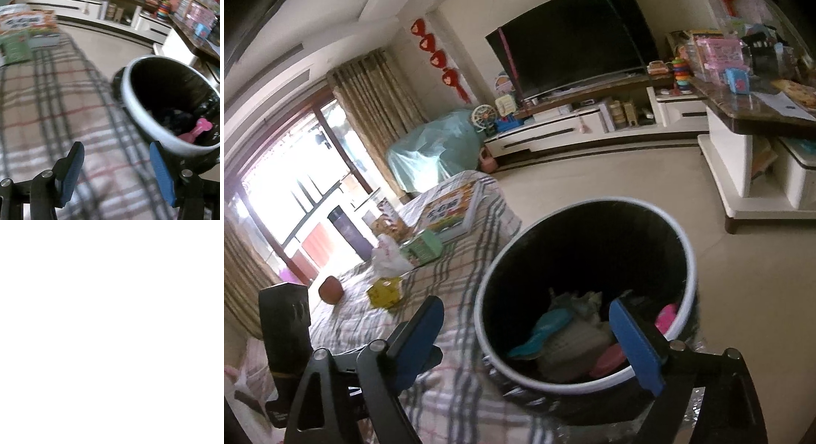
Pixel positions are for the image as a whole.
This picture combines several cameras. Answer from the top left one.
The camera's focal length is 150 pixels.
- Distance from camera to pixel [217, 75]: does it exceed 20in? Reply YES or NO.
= YES
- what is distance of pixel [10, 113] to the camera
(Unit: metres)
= 0.157
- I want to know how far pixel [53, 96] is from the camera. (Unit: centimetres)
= 18.6
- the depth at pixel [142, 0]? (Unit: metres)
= 1.315
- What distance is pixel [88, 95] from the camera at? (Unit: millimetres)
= 198
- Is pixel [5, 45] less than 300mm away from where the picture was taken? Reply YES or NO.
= YES
